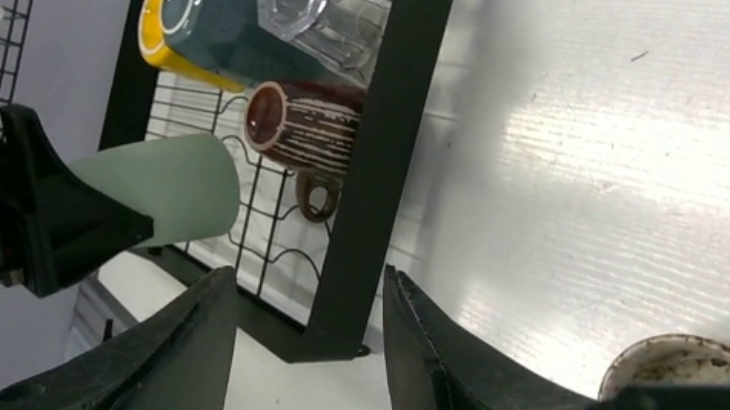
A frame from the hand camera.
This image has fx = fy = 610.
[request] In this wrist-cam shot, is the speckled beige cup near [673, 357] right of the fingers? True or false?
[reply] true
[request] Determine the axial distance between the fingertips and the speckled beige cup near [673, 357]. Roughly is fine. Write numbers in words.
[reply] forty millimetres
